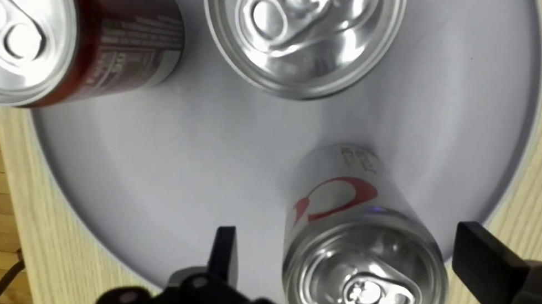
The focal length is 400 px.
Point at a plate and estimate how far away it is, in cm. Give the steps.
Position in the image: (161, 166)
Opposite edges: (44, 152), (525, 152)
Size in pixels = 525 − 44 = 481 px
True size ≈ 25.9 cm
Distance from the camera = focal length × true size / size in pixels = 400 × 25.9 / 481 = 21.5 cm
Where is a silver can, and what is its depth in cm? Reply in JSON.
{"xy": [363, 255], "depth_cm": 13.2}
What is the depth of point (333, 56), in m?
0.11
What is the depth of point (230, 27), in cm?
11.2
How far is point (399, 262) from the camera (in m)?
0.13
